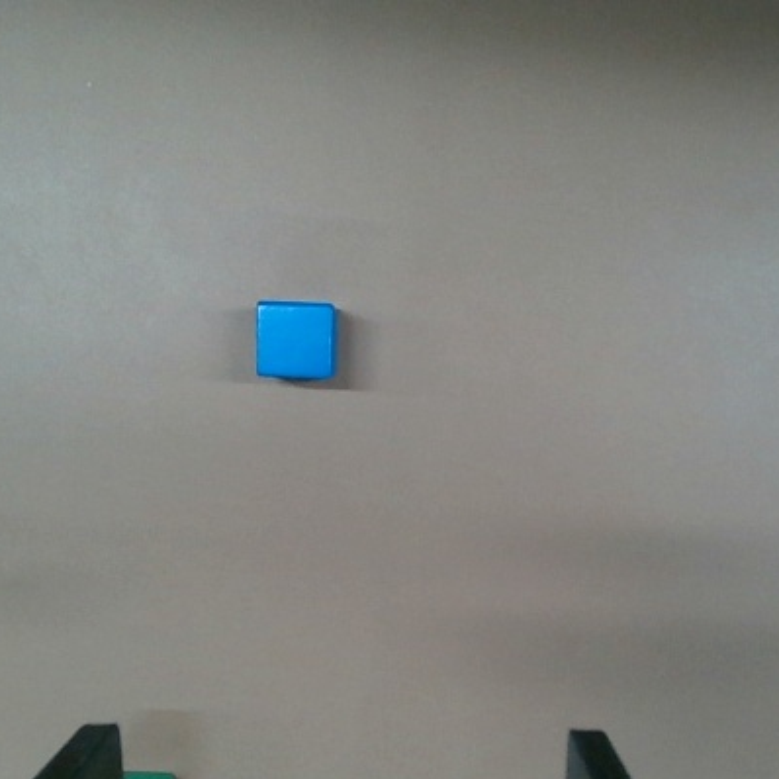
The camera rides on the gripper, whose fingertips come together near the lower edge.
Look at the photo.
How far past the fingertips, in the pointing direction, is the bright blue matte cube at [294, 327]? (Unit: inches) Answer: 13.9 in.
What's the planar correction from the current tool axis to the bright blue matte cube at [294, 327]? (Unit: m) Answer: Left 0.057 m / up 0.116 m.
